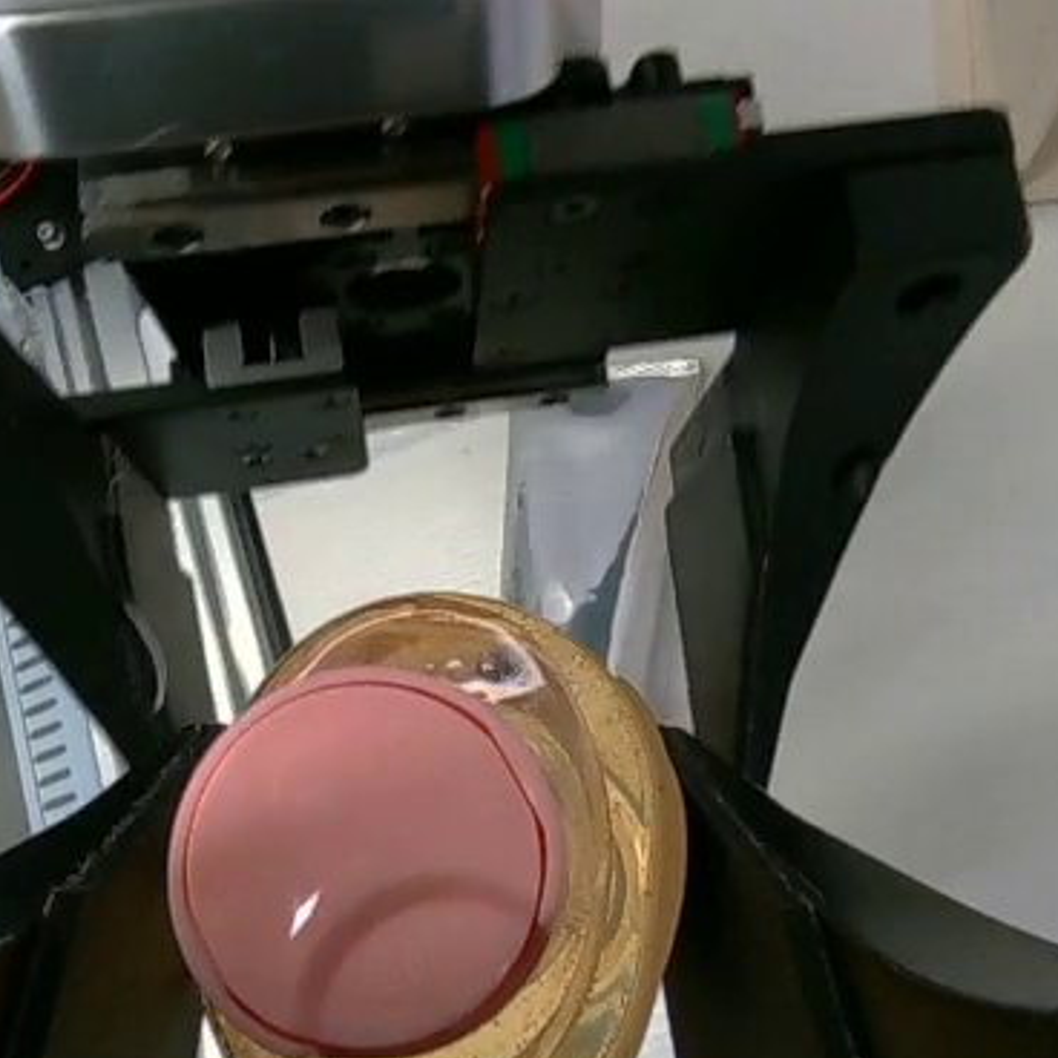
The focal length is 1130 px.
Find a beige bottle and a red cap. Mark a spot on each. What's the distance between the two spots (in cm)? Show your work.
Beige bottle: at (429, 838), depth ≈ 9.7 cm
Red cap: at (366, 881), depth ≈ 9.5 cm
Difference in the image plane ≈ 0.6 cm
Depth difference = 9.7 − 9.5 = 0.2 cm
Total distance = √(difference in the image plane² + depth difference²) = √(0.6² + 0.2²) = 0.6 cm
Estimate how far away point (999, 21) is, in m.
0.354
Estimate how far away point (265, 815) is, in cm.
9.8
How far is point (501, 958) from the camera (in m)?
0.093
